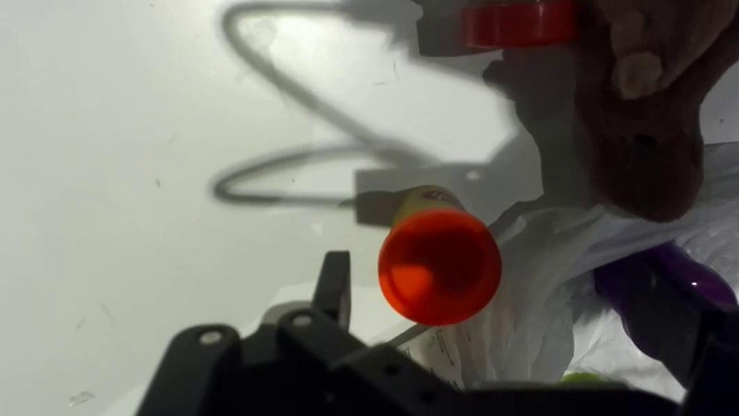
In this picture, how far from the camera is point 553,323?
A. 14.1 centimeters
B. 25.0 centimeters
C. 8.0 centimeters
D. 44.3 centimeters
B
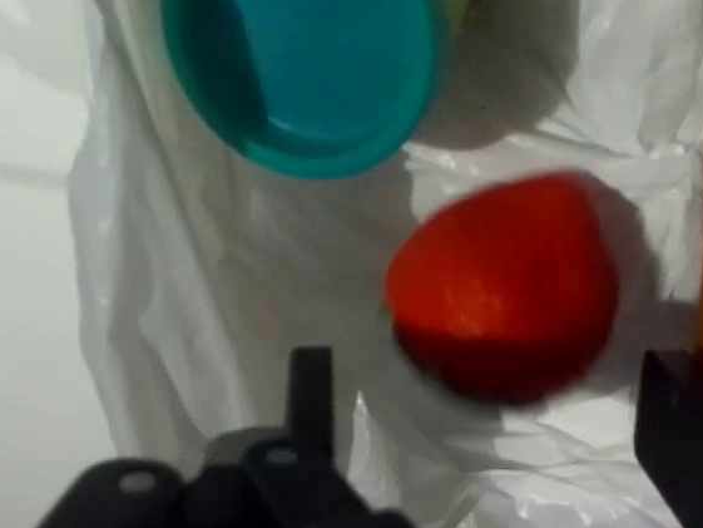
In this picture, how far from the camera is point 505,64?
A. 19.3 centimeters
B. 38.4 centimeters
A
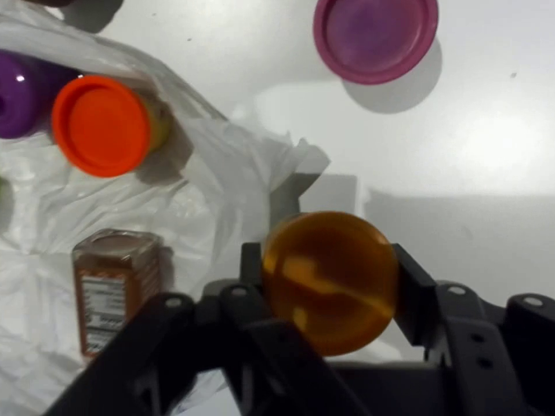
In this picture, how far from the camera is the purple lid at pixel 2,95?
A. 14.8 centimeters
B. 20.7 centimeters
B
